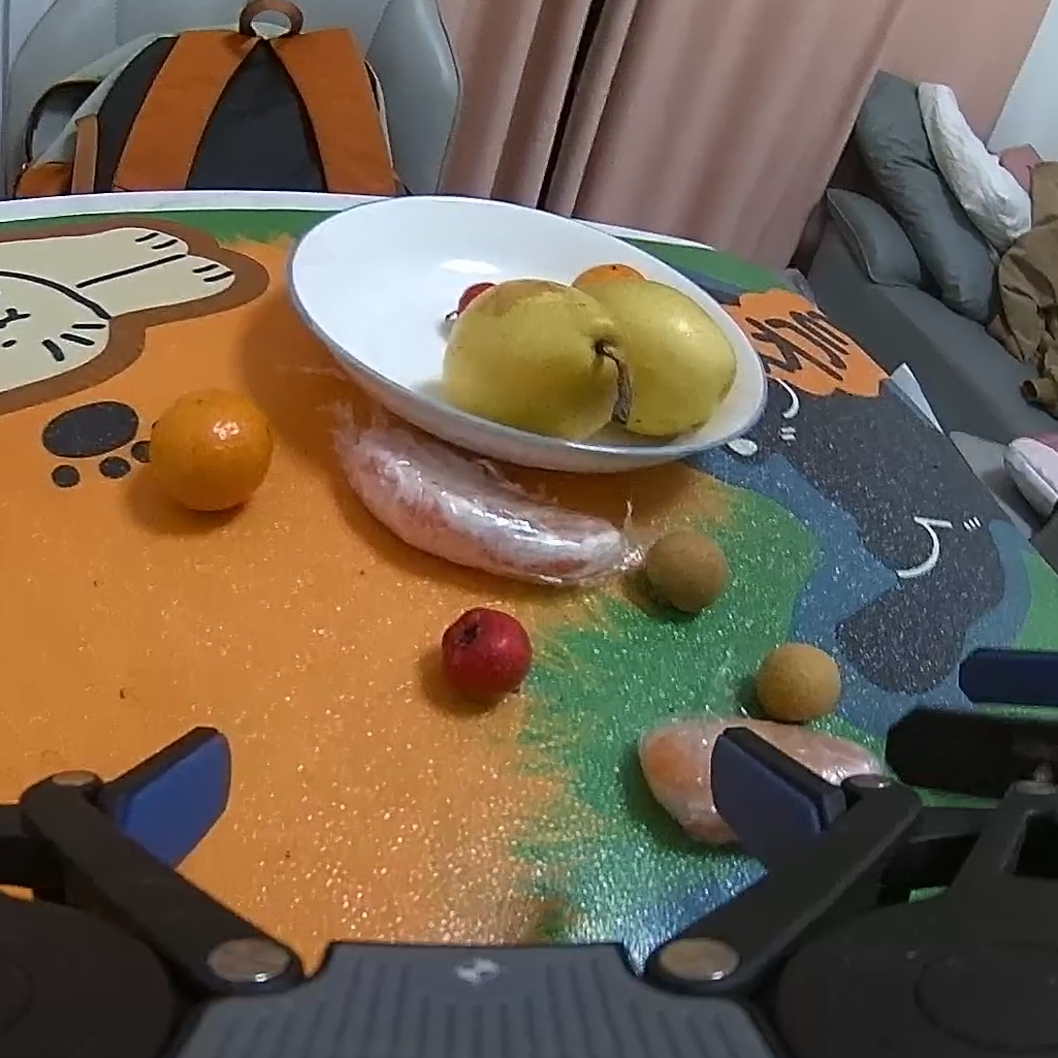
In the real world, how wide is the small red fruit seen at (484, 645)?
2.5cm, roughly.
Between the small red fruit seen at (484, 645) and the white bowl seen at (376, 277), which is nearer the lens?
The nearer one is the small red fruit.
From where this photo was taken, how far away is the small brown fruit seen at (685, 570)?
24.9cm from the camera.
